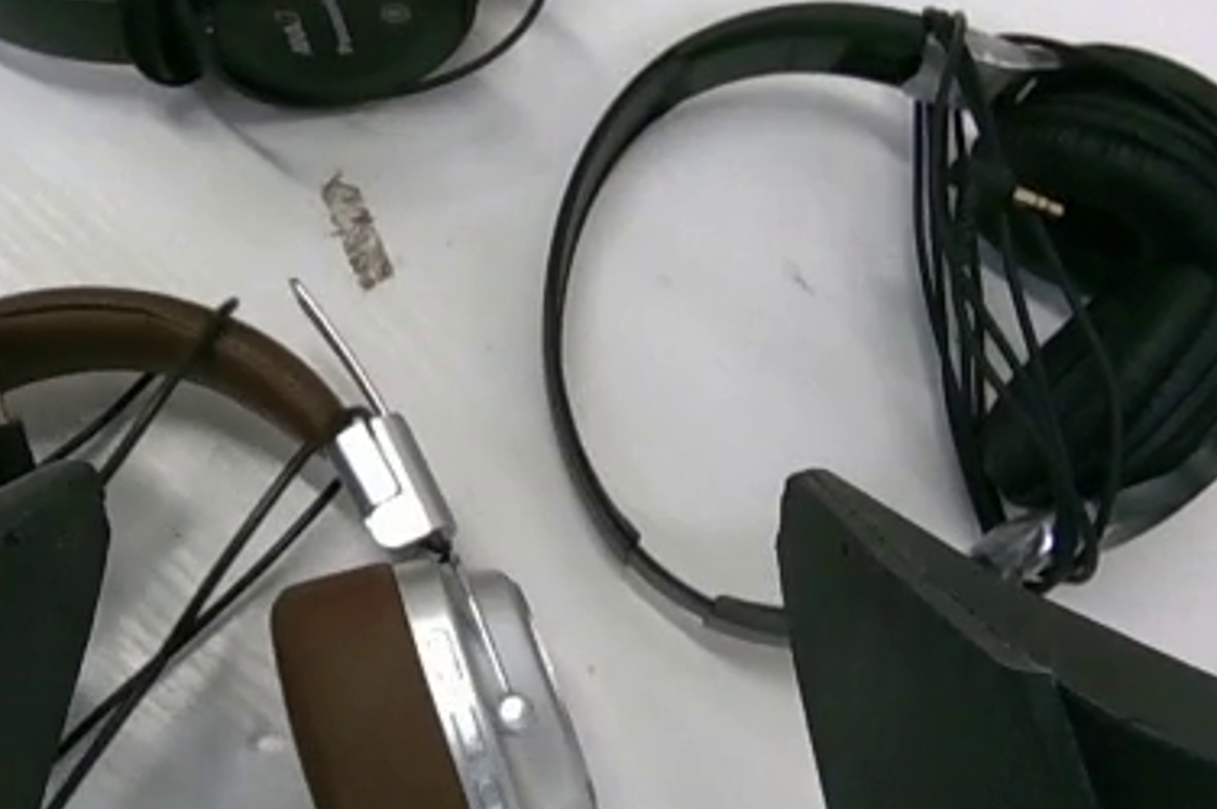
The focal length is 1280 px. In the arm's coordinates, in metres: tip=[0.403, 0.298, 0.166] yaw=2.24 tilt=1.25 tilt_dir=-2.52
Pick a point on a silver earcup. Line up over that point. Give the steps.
Silver earcup: at (529, 707)
Going straight down, the gripper lands at: (395, 608)
Offset right in the image ≈ 0.024 m
Offset up in the image ≈ -0.016 m
Image right, in the arm's axes = (cos(yaw), sin(yaw)) = (cos(2.24), sin(2.24)) = (-0.620, 0.784)
Image up, in the arm's axes = (-sin(yaw), cos(yaw)) = (-0.784, -0.620)
Move = offset right × image right + offset up × image up = 0.024 × (-0.620, 0.784) + (-0.016) × (-0.784, -0.620) = (-0.002, 0.029) m
Target = tip + move = (0.403, 0.298) + (-0.002, 0.029) = (0.401, 0.327) m
Distance to move = √((-0.002)² + 0.029²) = 0.029 m
Lined up to begin with (within 0.02 m)? 0.029 ≥ 0.02, so no
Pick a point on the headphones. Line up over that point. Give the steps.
Headphones: at (390, 768)
Going straight down, the gripper lands at: (395, 608)
Offset right in the image ≈ 0.000 m
Offset up in the image ≈ -0.027 m
Image right, in the arm's axes = (cos(yaw), sin(yaw)) = (cos(2.24), sin(2.24)) = (-0.620, 0.784)
Image up, in the arm's axes = (-sin(yaw), cos(yaw)) = (-0.784, -0.620)
Move = offset right × image right + offset up × image up = 0.000 × (-0.620, 0.784) + (-0.027) × (-0.784, -0.620) = (0.021, 0.017) m
Target = tip + move = (0.403, 0.298) + (0.021, 0.017) = (0.424, 0.315) m
Distance to move = √(0.021² + 0.017²) = 0.027 m
Lined up to begin with (within 0.02 m)? 0.027 ≥ 0.02, so no
